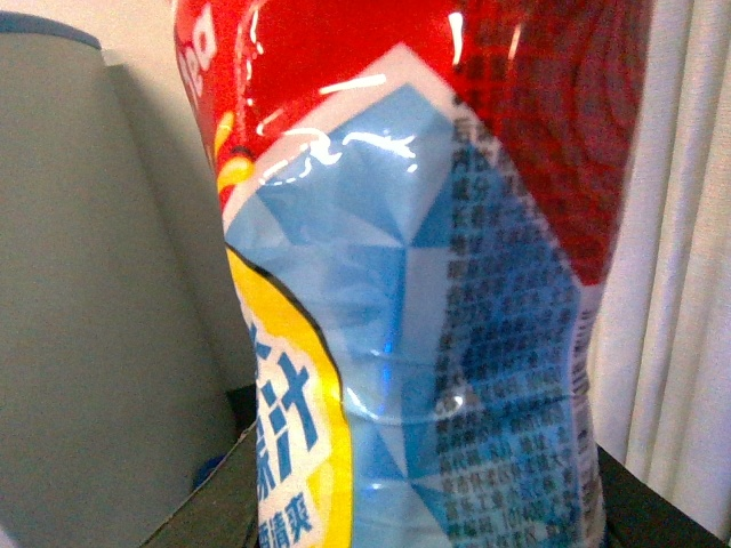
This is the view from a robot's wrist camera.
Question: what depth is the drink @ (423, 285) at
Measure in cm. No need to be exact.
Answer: 6

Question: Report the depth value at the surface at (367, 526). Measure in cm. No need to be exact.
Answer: 6

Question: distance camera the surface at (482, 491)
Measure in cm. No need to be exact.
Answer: 6

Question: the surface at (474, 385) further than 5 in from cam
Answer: No.

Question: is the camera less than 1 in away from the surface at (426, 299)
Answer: No.

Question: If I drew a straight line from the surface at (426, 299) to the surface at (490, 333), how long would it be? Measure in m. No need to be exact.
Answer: 0.01

